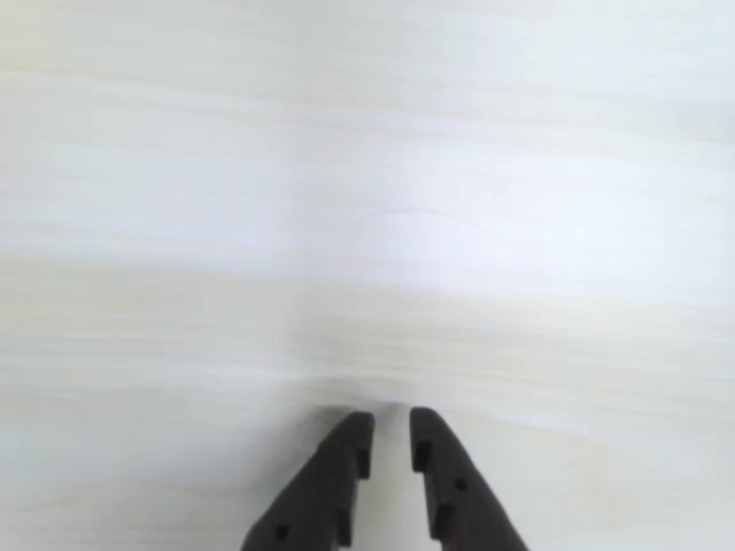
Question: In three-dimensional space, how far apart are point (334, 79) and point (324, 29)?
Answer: roughly 0.016 metres

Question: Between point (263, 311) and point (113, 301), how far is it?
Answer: roughly 0.048 metres

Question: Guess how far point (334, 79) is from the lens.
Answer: roughly 0.128 metres

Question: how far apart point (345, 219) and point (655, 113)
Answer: roughly 0.109 metres

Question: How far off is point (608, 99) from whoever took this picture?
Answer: roughly 0.131 metres

